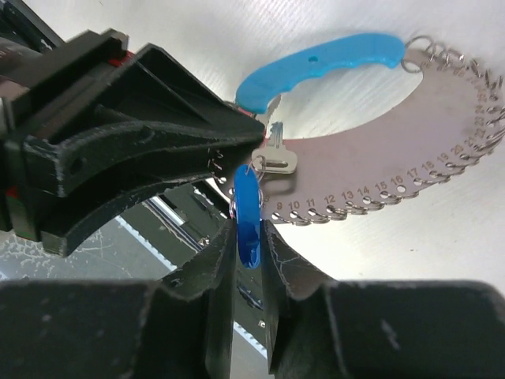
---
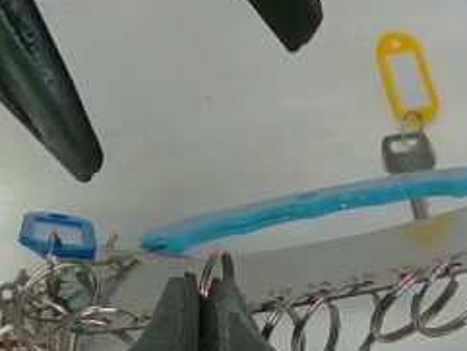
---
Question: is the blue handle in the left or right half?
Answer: right

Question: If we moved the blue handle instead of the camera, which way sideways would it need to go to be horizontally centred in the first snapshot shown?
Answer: left

